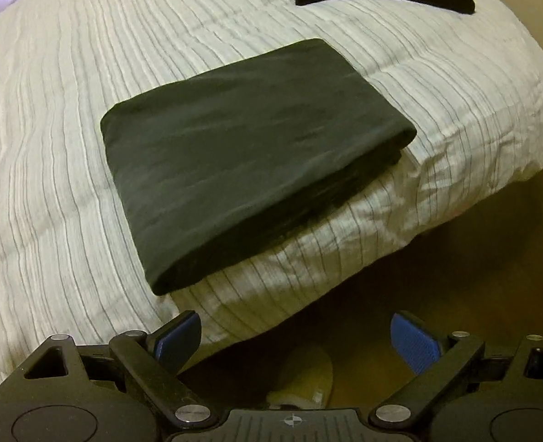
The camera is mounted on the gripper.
far object the point at [462, 193] vs the dark grey folded garment at [244, 149]:
the point at [462, 193]
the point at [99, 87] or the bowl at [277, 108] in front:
not in view
the point at [529, 158] vs the point at [426, 239] closest:
the point at [529, 158]
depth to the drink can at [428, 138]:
not in the image
bed in view:
yes
